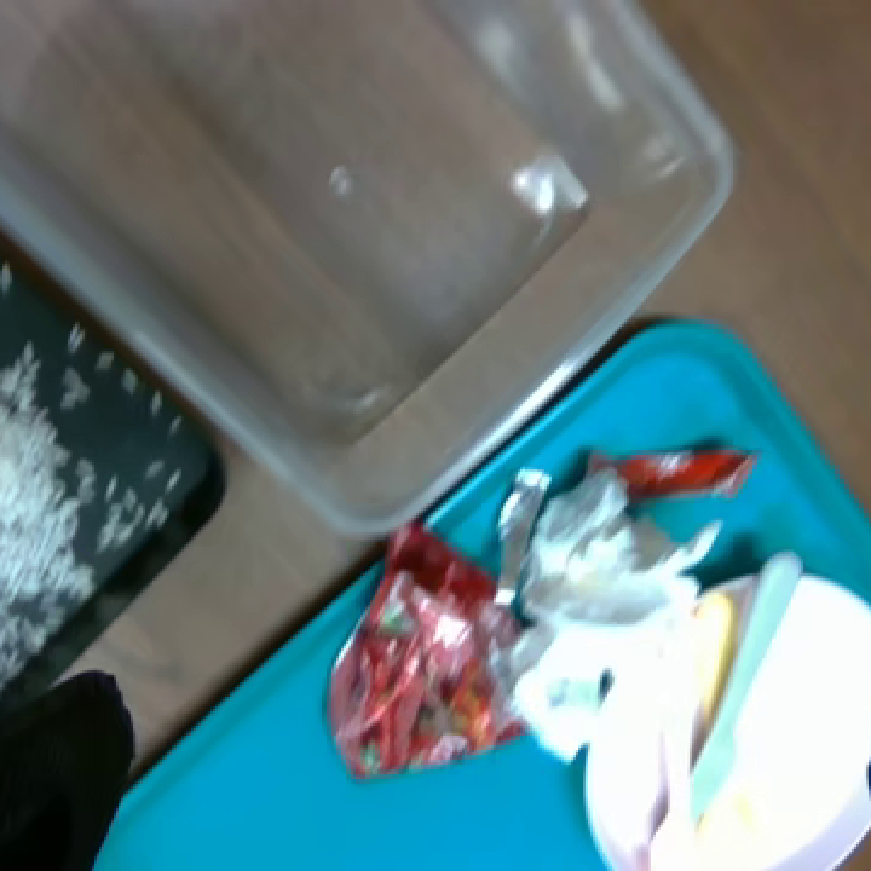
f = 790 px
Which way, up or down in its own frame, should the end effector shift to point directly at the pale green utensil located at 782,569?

Down

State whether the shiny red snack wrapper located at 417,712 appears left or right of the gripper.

Left

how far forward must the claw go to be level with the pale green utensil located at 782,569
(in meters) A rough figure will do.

0.24 meters

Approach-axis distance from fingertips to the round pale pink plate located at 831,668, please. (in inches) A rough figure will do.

10 inches

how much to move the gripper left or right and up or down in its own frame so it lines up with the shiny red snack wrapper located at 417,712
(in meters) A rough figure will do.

0.04 meters left / 0.19 meters down

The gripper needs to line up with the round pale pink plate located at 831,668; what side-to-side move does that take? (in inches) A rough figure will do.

7 inches right

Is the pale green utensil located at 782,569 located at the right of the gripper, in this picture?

Yes

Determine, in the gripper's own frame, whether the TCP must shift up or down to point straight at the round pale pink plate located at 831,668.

Down

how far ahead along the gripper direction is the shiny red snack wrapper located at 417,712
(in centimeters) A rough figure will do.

19 centimeters

